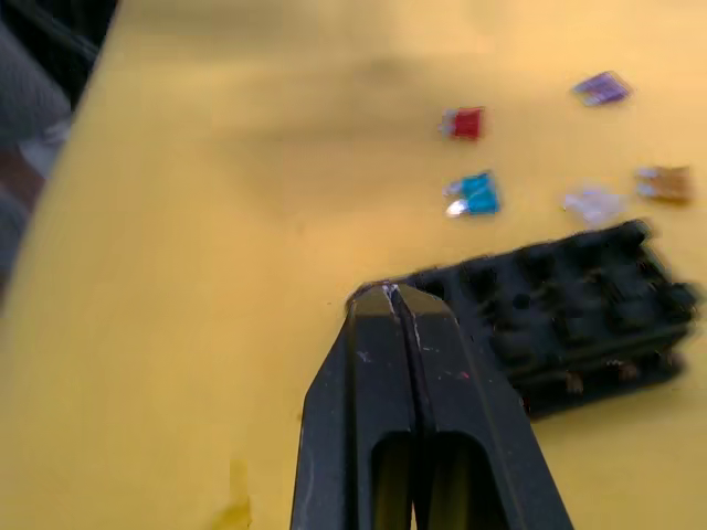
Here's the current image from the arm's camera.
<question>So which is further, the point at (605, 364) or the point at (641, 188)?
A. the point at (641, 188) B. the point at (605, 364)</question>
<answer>A</answer>
